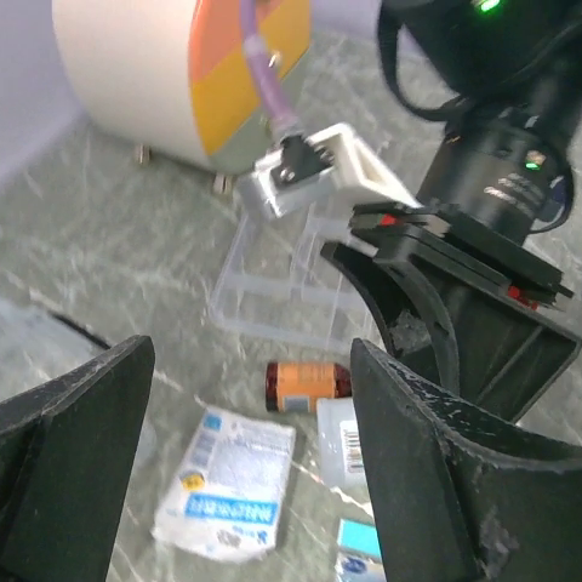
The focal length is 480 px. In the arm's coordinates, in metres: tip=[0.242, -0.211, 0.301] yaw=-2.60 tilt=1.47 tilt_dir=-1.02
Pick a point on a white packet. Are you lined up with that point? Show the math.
White packet: at (220, 508)
Going straight down, the gripper lands at: (301, 516)
Error right in the image ≈ -0.063 m
Error up in the image ≈ 0.003 m
Image right, in the arm's axes = (cos(yaw), sin(yaw)) = (cos(-2.60), sin(-2.60)) = (-0.857, -0.516)
Image up, in the arm's axes = (-sin(yaw), cos(yaw)) = (0.516, -0.857)
Move = error right × image right + error up × image up = -0.063 × (-0.857, -0.516) + 0.003 × (0.516, -0.857) = (0.056, 0.030) m
Target = tip + move = (0.242, -0.211) + (0.056, 0.030) = (0.298, -0.181) m
Distance to move = √(0.056² + 0.030²) = 0.064 m
Lined up (within 0.02 m)? 0.064 ≥ 0.02, so no
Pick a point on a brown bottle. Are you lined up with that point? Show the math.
Brown bottle: at (296, 384)
Going straight down, the gripper lands at: (301, 516)
Error right in the image ≈ 0.000 m
Error up in the image ≈ 0.095 m
Image right, in the arm's axes = (cos(yaw), sin(yaw)) = (cos(-2.60), sin(-2.60)) = (-0.857, -0.516)
Image up, in the arm's axes = (-sin(yaw), cos(yaw)) = (0.516, -0.857)
Move = error right × image right + error up × image up = 0.000 × (-0.857, -0.516) + 0.095 × (0.516, -0.857) = (0.049, -0.081) m
Target = tip + move = (0.242, -0.211) + (0.049, -0.081) = (0.291, -0.292) m
Distance to move = √(0.049² + (-0.081)²) = 0.095 m
Lined up (within 0.02 m)? 0.095 ≥ 0.02, so no
